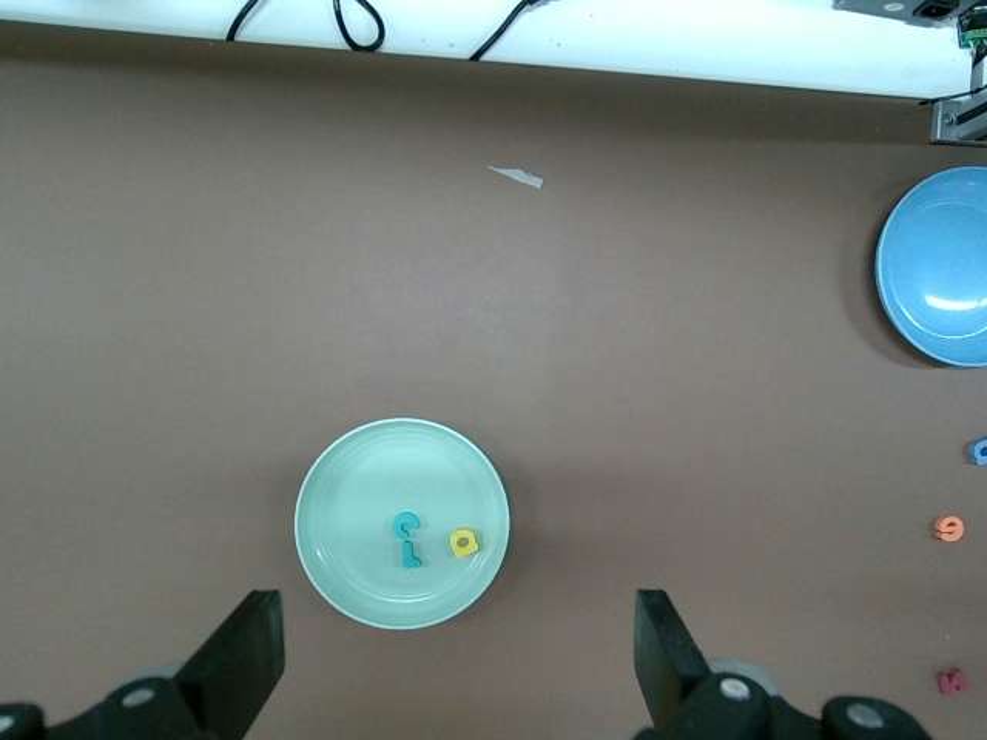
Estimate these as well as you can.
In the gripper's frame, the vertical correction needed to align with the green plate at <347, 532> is 12.3cm down.
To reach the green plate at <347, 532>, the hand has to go left.
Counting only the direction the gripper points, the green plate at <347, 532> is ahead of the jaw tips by 39.8cm.
